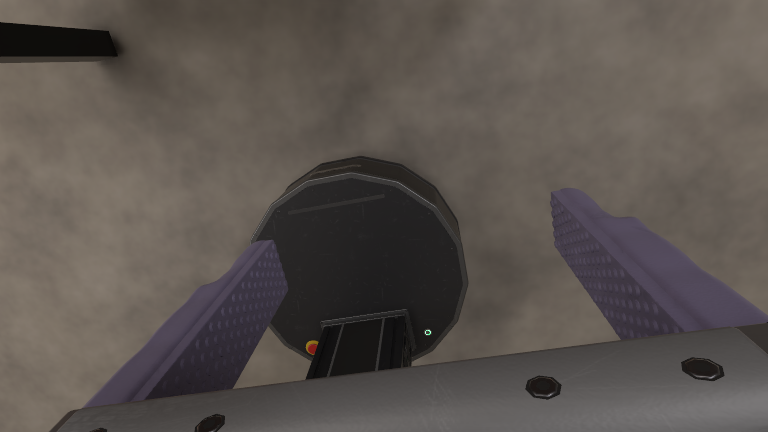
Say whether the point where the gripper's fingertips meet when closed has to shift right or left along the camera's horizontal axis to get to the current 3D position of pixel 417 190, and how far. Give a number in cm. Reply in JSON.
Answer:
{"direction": "right", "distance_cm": 7.3}

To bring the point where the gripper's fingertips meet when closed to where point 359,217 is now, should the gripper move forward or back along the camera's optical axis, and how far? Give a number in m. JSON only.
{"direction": "forward", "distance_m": 0.963}

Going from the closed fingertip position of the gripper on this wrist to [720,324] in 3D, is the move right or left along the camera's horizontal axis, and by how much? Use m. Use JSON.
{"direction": "right", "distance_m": 0.050}

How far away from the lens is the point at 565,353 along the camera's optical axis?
0.228 ft

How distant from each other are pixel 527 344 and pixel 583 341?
17.9cm

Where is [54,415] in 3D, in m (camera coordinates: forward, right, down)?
(1.784, -1.286, 0.779)

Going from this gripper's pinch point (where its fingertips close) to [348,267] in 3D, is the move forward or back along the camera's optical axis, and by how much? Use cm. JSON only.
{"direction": "forward", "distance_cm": 101.2}

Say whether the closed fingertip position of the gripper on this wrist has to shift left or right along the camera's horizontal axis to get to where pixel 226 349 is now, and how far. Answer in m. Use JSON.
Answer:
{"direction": "left", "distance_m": 0.059}

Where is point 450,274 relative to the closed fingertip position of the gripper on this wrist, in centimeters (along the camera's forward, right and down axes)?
(99.6, 16.1, 14.0)

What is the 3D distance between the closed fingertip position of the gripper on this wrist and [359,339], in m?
1.008

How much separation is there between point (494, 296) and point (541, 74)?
68.6cm

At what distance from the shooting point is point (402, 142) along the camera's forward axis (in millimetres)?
1329

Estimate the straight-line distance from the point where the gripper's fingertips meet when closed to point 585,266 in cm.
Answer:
6.7

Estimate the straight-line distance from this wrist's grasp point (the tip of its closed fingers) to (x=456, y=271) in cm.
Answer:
101.6

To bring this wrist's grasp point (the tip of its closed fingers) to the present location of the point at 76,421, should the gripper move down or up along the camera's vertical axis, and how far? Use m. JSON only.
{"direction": "down", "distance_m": 0.024}

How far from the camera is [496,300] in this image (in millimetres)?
1474

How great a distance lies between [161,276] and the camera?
1540 mm

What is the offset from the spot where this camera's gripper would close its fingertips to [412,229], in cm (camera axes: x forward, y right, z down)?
(96.3, 6.0, 2.3)

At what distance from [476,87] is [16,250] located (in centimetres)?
159.9

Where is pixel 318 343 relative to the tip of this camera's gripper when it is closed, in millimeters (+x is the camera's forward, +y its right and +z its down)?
(982, -178, 315)
